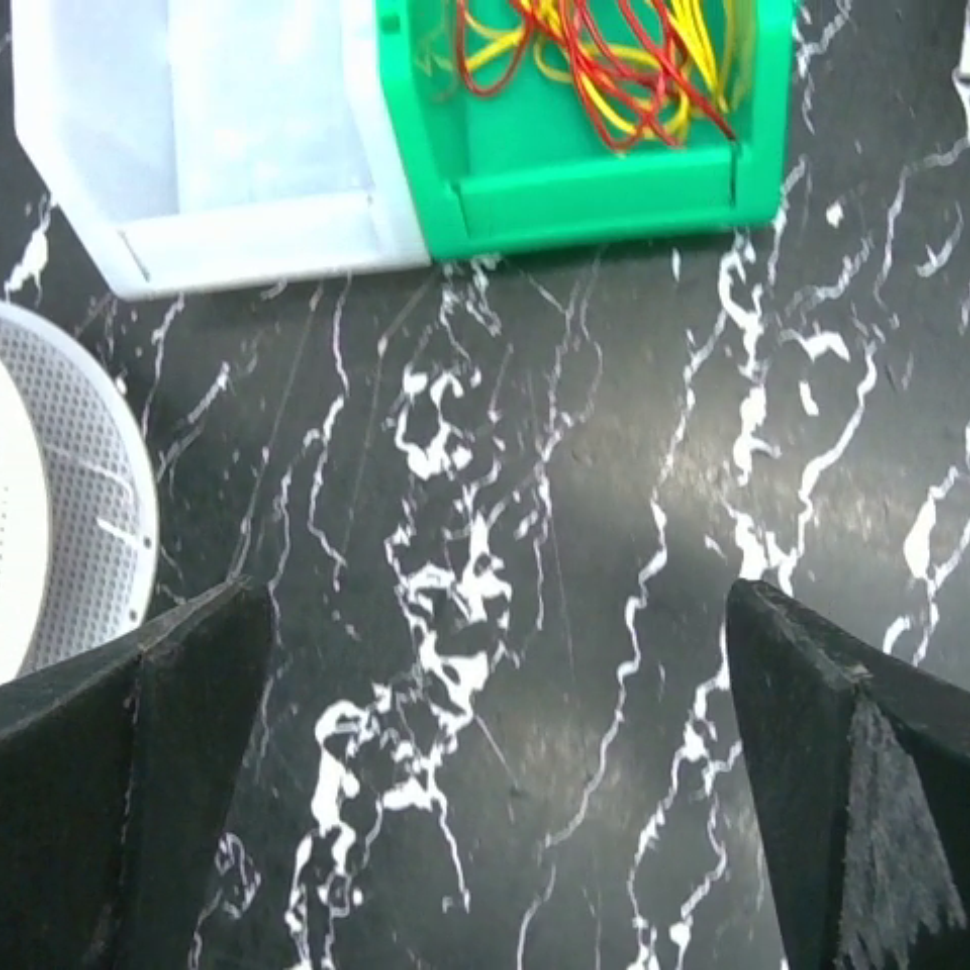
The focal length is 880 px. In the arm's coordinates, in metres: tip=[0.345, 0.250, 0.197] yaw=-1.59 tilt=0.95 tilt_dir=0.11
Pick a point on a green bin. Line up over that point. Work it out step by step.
Green bin: pixel (591, 192)
Spot straight below the gripper: (596, 573)
Gap right in the image ≈ 0.005 m
Gap up in the image ≈ 0.126 m
Image right, in the arm's axes = (cos(yaw), sin(yaw)) = (cos(-1.59), sin(-1.59)) = (-0.019, -1.000)
Image up, in the arm's axes = (-sin(yaw), cos(yaw)) = (1.000, -0.019)
Move = gap right × image right + gap up × image up = 0.005 × (-0.019, -1.000) + 0.126 × (1.000, -0.019) = (0.126, -0.007) m
Goal = tip + move = (0.345, 0.250) + (0.126, -0.007) = (0.471, 0.243) m
Length of the move = √(0.126² + (-0.007)²) = 0.126 m
Lined up before moving (within 0.02 m)? 0.126 ≥ 0.02, so no
